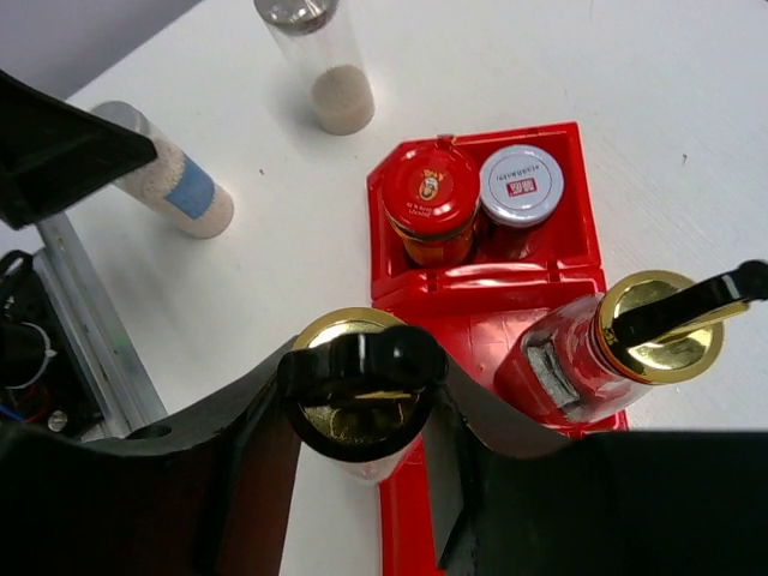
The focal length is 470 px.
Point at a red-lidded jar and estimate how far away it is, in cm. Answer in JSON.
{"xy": [430, 192], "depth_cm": 30.7}
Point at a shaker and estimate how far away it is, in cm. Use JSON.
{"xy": [313, 33], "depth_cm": 35.4}
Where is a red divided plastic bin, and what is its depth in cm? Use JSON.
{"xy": [475, 305], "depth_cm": 38.3}
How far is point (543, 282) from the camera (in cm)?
34.1
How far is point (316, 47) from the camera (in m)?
0.37
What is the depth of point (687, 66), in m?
0.44
